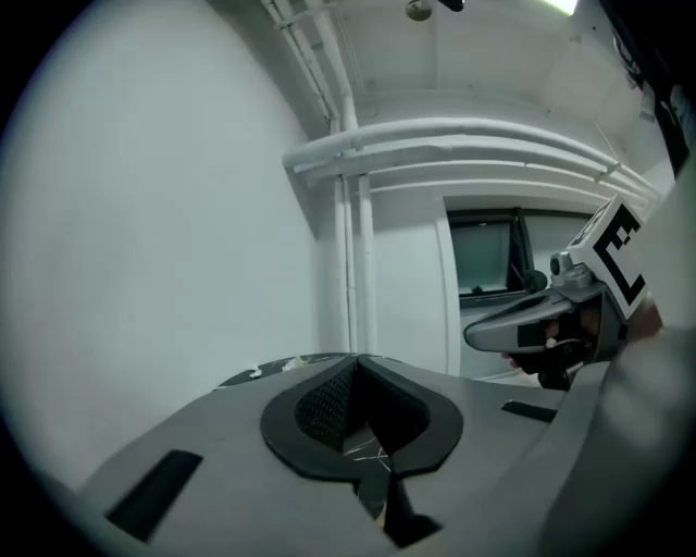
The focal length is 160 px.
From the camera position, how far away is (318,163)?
3.556ft

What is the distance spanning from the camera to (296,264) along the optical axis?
1115 mm

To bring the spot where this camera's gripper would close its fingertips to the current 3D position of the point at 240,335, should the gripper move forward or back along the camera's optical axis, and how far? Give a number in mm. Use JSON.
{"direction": "forward", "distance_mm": 525}

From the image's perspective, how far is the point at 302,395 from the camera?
0.063m

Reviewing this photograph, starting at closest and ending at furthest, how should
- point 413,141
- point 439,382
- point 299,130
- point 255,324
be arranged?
point 439,382
point 255,324
point 413,141
point 299,130

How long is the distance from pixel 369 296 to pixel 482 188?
4.422 feet

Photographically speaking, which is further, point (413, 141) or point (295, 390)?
point (413, 141)

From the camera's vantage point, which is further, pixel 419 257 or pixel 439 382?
pixel 419 257

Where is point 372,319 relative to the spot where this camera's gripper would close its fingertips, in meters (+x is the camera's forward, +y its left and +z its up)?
(0.935, -0.132, -0.213)

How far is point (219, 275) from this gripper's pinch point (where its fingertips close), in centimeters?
71.3

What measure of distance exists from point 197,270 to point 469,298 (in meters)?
1.855

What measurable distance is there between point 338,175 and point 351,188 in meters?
0.146

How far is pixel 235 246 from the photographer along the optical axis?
64.9 cm

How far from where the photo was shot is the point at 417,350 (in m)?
1.130

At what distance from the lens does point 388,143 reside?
3.132 feet

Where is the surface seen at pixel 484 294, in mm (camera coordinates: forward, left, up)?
(1332, -1286, -154)

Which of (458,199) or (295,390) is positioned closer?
(295,390)

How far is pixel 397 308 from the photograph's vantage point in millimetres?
1180

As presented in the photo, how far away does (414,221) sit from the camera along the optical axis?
4.010ft

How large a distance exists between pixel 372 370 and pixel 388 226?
4.241 feet

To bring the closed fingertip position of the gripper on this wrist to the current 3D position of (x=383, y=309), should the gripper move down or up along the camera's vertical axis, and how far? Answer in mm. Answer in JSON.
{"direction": "down", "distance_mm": 176}

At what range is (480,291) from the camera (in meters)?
1.493

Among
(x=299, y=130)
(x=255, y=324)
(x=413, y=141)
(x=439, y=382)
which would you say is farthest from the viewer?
(x=299, y=130)

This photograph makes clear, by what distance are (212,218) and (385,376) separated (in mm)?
786

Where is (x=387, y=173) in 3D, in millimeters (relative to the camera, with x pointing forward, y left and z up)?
(1206, -302, 863)

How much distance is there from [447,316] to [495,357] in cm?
85.5

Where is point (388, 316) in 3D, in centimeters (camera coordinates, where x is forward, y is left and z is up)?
(118.2, -27.9, -27.8)
